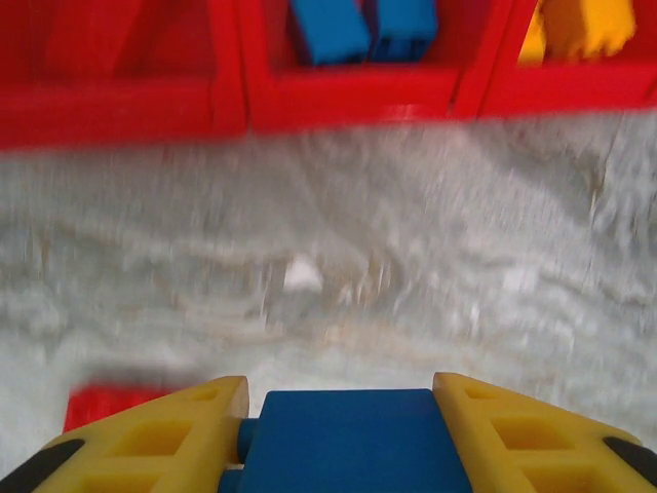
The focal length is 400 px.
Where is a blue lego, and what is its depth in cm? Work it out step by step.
Pixel: (349, 441)
Edge pixels: (250, 441), (452, 441)
Size in pixels = 452 - 250 = 202 px
True size: about 3.7 cm
Depth = focal length * true size / size in pixels = 400 * 3.7 / 202 = 7.3 cm
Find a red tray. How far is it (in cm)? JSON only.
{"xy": [122, 107], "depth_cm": 17.9}
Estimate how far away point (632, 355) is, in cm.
25.2
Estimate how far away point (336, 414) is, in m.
0.080
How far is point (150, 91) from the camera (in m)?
0.177
